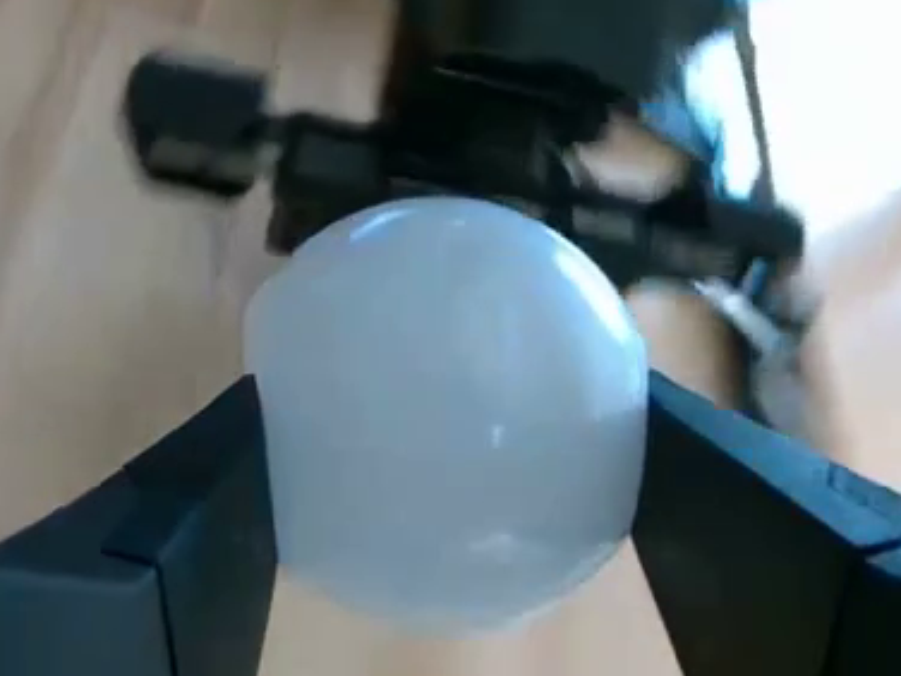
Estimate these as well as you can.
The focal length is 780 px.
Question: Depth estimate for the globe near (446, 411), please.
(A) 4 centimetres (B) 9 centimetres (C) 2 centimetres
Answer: B

